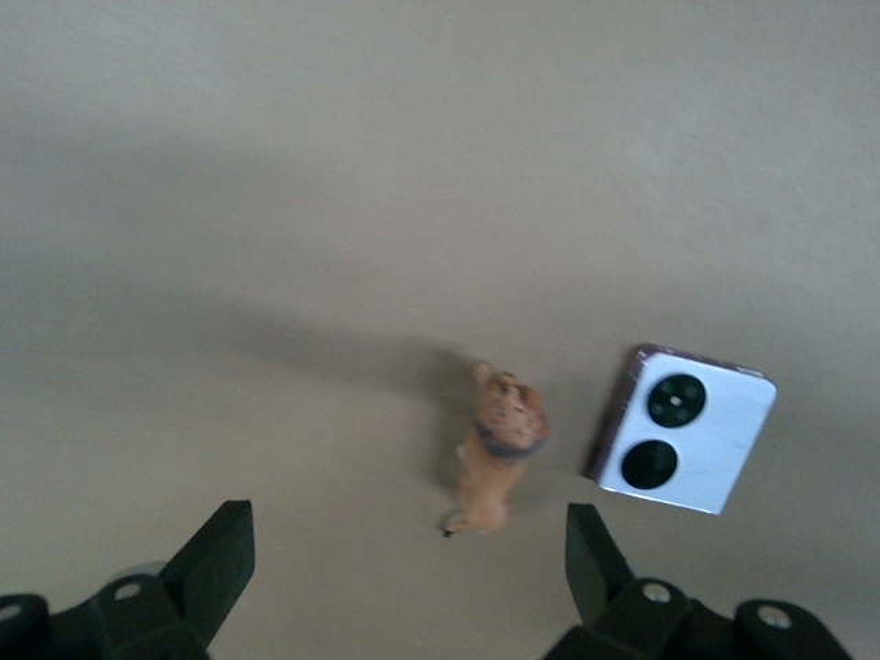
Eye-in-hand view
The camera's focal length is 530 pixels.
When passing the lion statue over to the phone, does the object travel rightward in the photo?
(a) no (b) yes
(b)
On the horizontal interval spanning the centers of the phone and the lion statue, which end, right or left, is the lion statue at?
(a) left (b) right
(a)
